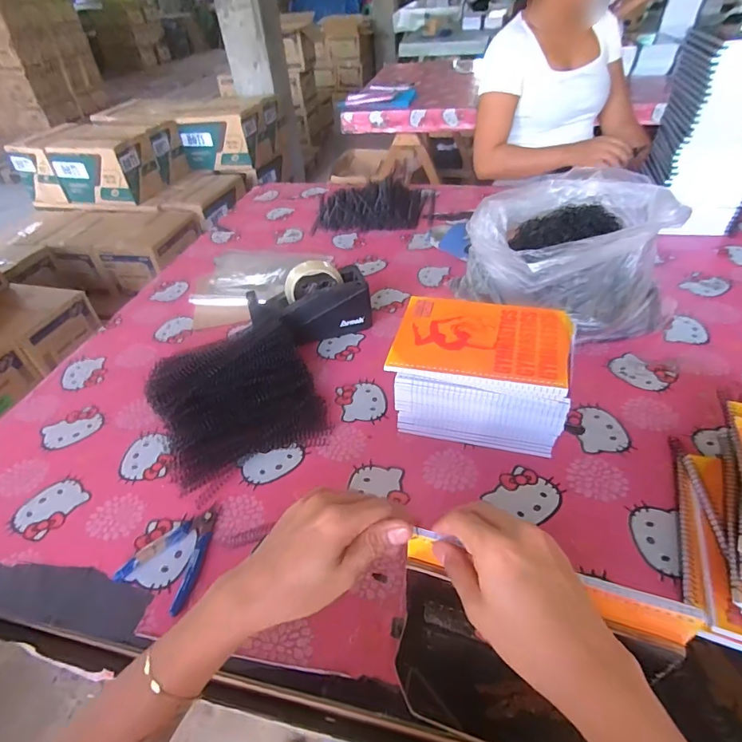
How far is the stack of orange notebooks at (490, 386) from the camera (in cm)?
59.4
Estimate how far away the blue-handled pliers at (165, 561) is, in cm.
50.3
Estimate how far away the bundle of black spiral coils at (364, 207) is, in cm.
114.8
